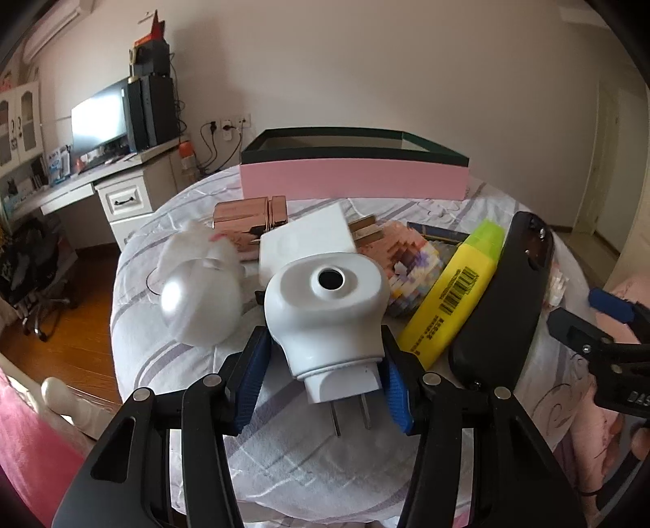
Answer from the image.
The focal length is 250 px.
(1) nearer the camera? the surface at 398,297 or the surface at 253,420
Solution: The surface at 253,420.
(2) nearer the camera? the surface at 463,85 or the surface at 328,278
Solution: The surface at 328,278.
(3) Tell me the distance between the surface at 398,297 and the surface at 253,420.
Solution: 93 millimetres.
